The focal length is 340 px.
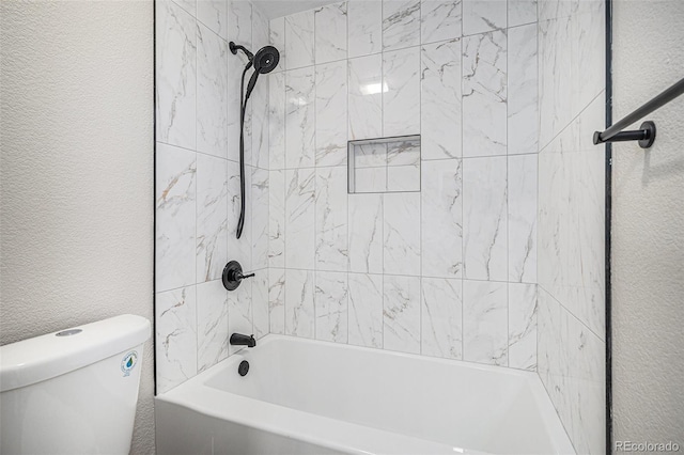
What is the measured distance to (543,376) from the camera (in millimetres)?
1447

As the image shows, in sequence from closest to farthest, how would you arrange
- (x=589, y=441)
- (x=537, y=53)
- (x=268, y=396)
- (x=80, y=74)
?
1. (x=589, y=441)
2. (x=80, y=74)
3. (x=537, y=53)
4. (x=268, y=396)

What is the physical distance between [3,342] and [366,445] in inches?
40.3

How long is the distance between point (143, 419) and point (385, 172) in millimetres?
1533

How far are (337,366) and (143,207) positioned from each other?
1245mm

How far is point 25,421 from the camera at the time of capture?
79 centimetres

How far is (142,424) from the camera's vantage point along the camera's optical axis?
1.30m

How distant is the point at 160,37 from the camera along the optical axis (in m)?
1.34

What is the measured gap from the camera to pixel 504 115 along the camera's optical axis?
1590 millimetres

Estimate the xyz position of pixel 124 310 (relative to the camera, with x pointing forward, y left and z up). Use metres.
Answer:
(1.21, 0.77, -0.29)

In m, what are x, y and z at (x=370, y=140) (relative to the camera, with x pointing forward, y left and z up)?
(1.84, -0.15, 0.47)

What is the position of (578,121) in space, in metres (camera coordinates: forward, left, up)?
(0.96, -0.67, 0.30)

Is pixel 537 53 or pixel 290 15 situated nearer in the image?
pixel 537 53

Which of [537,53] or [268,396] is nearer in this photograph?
[537,53]

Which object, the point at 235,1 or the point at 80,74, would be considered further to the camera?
the point at 235,1

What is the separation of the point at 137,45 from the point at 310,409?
1.86m

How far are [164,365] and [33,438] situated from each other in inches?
22.2

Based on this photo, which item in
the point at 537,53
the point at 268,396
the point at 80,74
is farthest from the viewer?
the point at 268,396

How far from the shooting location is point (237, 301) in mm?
1800

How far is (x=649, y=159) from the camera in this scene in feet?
1.85

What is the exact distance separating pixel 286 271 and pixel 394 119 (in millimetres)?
1054

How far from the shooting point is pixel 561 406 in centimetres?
116

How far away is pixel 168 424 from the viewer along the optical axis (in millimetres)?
1317
